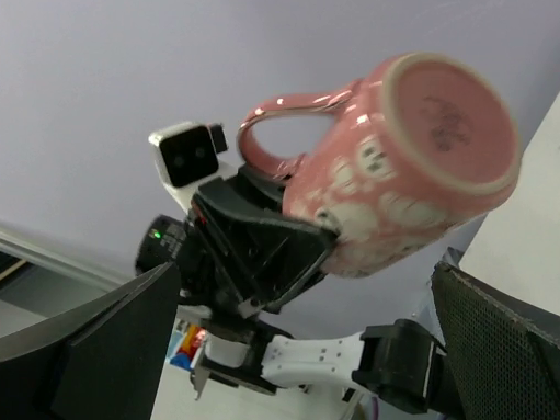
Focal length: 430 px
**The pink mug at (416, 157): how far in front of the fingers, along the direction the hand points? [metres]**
Approx. 0.046 meters.

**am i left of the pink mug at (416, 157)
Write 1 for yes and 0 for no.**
1

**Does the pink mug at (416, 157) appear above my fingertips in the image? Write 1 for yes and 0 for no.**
1.

